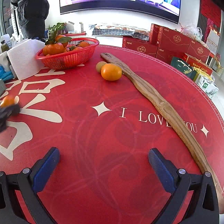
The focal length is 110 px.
3D dist the red round tablecloth near column 102, row 138 to point column 159, row 120 - 8.6 cm.
camera depth of point column 146, row 195 - 8.2 cm.
point column 162, row 36 / point column 146, row 195 distance - 136.4 cm.
